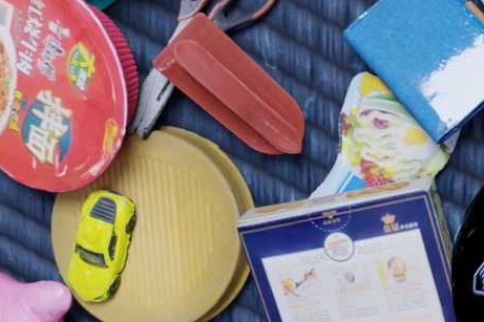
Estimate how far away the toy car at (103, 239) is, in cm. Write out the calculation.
Edge pixels: (116, 192), (84, 303)
Physical size across the view ≈ 10.6 cm
Size in the image = √((116 - 84)² + (303 - 192)²) = 116 px
Focal length ≈ 960 px
Depth = focal length · physical size / size in the image = 960 · 10.6 / 116 = 87.7 cm
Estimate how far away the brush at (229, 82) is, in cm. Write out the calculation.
Edge pixels: (173, 37), (301, 151)
Physical size across the view ≈ 15.0 cm
Size in the image = √((301 - 173)² + (151 - 37)²) = 171 px
Depth = focal length · physical size / size in the image = 960 · 15.0 / 171 = 84.2 cm
